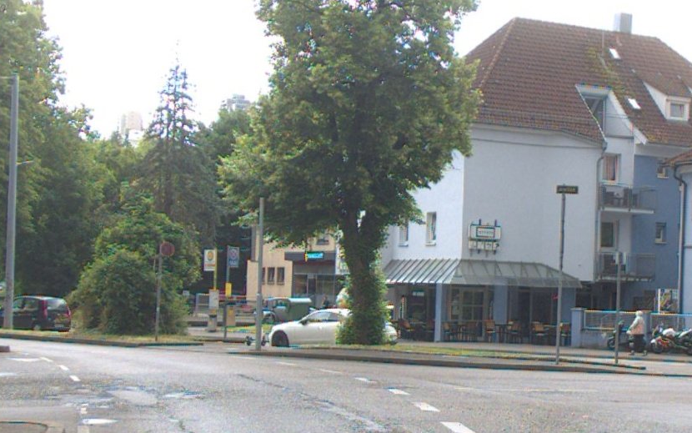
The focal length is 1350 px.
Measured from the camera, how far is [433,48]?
34.7 metres

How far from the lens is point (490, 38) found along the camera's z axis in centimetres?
6429

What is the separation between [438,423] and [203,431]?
3.06 metres

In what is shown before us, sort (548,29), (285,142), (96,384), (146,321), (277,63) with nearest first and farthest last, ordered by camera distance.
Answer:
(96,384)
(285,142)
(277,63)
(146,321)
(548,29)

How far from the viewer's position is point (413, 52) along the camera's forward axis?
113ft

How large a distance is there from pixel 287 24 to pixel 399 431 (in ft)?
72.6

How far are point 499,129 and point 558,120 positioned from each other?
10.5 ft

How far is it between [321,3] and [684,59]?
34719 mm

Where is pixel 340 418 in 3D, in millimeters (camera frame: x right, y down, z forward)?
(-68, 2385, 16698)

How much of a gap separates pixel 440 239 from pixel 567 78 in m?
9.77

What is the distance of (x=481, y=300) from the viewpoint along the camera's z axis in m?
64.5

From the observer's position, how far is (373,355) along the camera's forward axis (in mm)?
33763

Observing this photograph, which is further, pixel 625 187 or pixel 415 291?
pixel 415 291

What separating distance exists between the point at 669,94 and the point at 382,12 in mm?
29644

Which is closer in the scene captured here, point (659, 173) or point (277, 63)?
point (277, 63)

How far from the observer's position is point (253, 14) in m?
36.1

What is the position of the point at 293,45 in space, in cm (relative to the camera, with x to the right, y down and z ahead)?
(-134, -425, 3562)

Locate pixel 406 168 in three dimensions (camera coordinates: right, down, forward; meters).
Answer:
(1.78, -1.35, 39.71)

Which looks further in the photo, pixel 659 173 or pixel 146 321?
pixel 659 173

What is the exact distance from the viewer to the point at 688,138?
199 ft

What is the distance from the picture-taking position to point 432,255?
5889 centimetres

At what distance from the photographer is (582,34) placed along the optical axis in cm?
6508

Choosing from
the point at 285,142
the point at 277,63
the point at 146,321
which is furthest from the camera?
the point at 146,321
